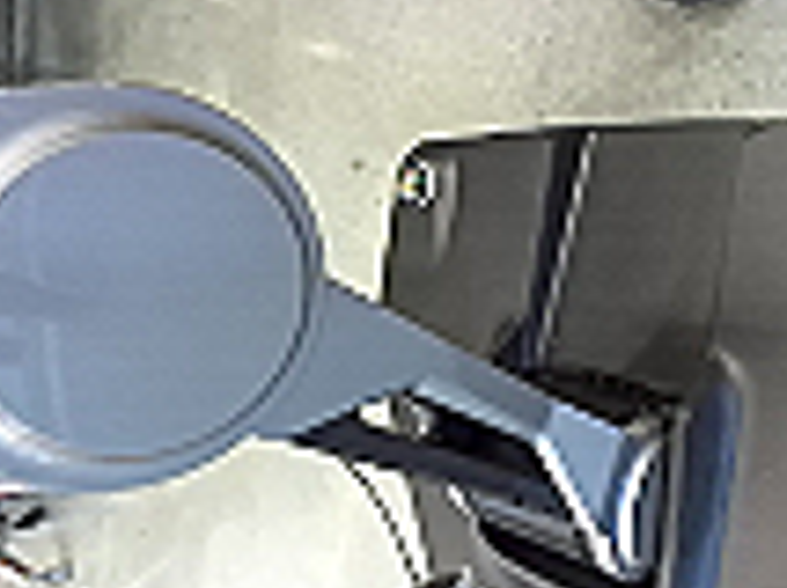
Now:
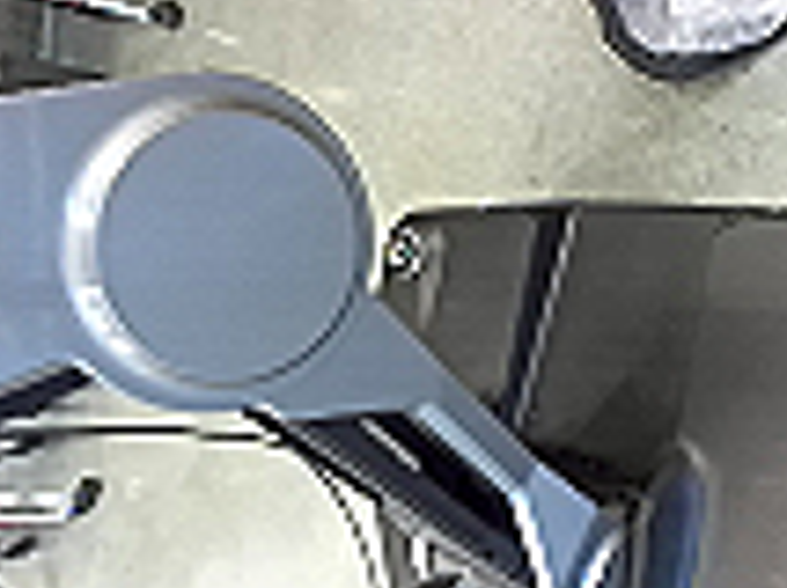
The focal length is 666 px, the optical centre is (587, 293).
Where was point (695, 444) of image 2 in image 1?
[730, 353]
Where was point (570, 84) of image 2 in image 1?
[575, 14]
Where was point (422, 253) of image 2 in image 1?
[436, 182]
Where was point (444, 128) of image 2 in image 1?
[445, 69]
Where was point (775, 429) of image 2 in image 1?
out of view
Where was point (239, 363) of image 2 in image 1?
moved
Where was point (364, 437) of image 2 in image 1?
moved
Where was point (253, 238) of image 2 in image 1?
moved
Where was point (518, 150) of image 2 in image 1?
[524, 85]
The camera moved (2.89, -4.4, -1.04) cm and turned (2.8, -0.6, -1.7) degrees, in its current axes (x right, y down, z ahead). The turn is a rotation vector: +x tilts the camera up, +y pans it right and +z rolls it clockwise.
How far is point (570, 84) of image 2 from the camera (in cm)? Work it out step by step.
Same point in image 1: (575, 14)
Lens distortion: small
Corrected for the turn = (575, 14) rotated by (-2.8, 0.6, 1.7) degrees = (590, 51)
Parallax in y = 51 − 84 = -33 px
Pixels from centre = 51 − 293 = -242 px
Depth = (focal length × move down − pixels from centre × move ahead) / parallax = (666 × (-4.4) − (-242) × (-1.04)) / (-33) = (-2930.4 − 251.68) / (-33) = -3182.08 / (-33) = 96.4 cm
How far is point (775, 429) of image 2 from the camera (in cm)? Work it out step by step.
Same point in image 1: out of view, so can't triangulate
Estimated depth ≈ 48.4 cm
